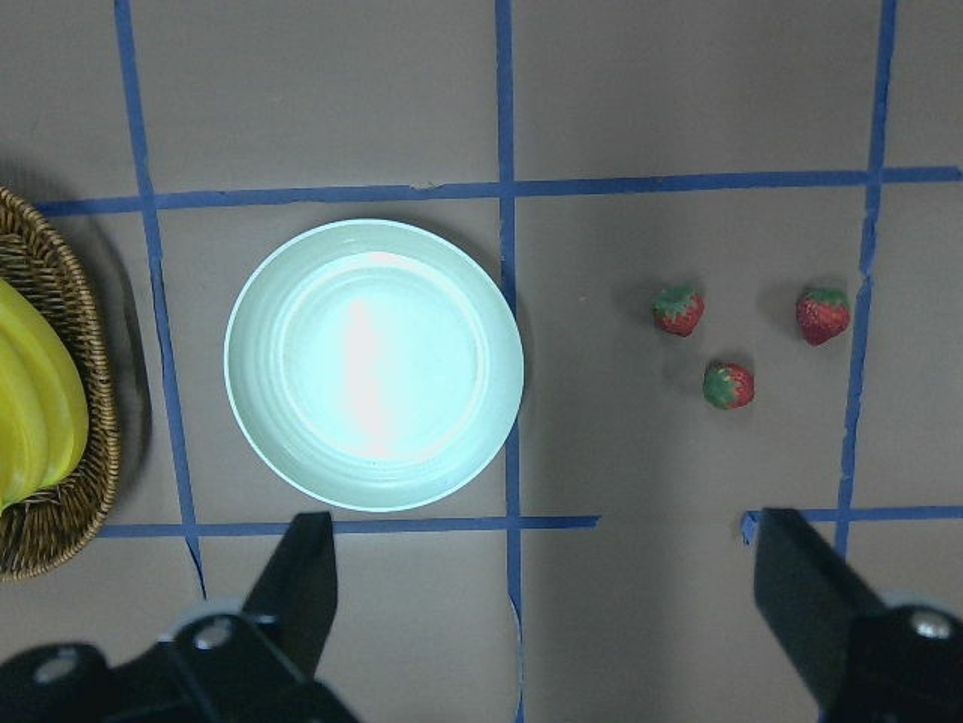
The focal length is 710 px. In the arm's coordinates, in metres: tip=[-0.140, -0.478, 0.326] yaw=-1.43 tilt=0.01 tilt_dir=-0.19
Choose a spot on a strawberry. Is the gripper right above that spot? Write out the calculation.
Strawberry: at (820, 309)
Where the gripper would land: (519, 322)
Gap right in the picture ≈ 0.191 m
Gap up in the picture ≈ 0.008 m
Picture right, in the arm's axes = (cos(yaw), sin(yaw)) = (cos(-1.43), sin(-1.43)) = (0.140, -0.990)
Picture up, in the arm's axes = (-sin(yaw), cos(yaw)) = (0.990, 0.140)
Move = gap right * picture right + gap up * picture up = 0.191 * (0.140, -0.990) + 0.008 * (0.990, 0.140) = (0.035, -0.188) m
New position = tip + move = (-0.140, -0.478) + (0.035, -0.188) = (-0.105, -0.666) m
Distance to move = sqrt(0.035^2 + (-0.188)^2) = 0.191 m
Lined up (within 0.02 m)? 0.191 >= 0.02, so no
